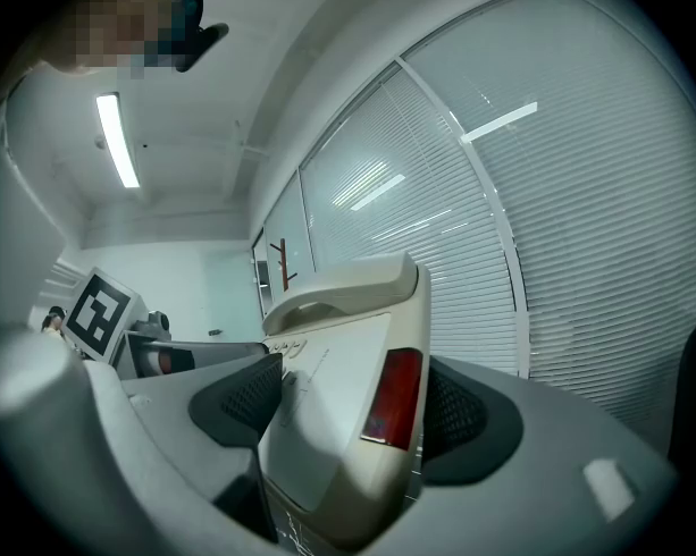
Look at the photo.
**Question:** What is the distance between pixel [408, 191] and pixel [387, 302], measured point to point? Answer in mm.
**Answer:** 727 millimetres

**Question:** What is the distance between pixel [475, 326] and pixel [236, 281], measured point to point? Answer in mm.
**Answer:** 3074 millimetres

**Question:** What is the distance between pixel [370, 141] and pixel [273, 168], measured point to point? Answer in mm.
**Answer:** 1524 millimetres

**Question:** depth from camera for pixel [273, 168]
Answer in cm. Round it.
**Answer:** 174 centimetres

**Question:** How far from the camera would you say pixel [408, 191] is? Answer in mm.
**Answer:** 659 millimetres

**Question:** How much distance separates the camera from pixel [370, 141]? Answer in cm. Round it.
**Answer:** 76 centimetres

